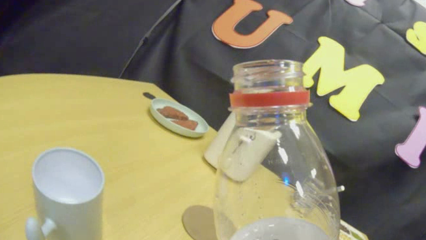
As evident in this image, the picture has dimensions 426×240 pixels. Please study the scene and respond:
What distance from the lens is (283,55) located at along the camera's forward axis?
795mm

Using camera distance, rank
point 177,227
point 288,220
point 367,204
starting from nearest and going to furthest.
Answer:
point 288,220, point 177,227, point 367,204

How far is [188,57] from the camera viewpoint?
934mm

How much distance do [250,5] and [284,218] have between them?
107.9 centimetres

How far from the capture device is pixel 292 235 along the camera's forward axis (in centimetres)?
6.9

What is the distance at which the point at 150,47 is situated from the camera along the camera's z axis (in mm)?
1038

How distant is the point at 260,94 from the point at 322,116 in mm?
727

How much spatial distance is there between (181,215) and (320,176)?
299 millimetres

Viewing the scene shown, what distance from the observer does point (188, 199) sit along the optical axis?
14.36 inches

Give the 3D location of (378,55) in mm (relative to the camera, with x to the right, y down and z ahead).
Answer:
(643, -364, 670)

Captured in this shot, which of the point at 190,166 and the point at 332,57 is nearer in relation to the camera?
the point at 190,166

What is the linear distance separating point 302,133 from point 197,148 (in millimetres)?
516

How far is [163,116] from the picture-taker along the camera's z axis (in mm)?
637

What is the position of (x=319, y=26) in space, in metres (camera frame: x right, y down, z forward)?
(0.405, -0.492, 0.771)

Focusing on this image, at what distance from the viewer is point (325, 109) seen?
27.79 inches

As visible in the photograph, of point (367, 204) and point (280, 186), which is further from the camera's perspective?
point (367, 204)

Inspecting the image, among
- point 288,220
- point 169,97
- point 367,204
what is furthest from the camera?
point 169,97

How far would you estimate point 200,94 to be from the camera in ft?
2.889

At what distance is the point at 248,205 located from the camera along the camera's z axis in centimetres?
7.8

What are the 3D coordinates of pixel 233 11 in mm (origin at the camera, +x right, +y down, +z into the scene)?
(45, -607, 912)

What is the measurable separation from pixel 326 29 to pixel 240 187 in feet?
3.121

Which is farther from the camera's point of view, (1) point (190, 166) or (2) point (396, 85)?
(2) point (396, 85)

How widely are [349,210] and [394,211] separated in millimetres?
215
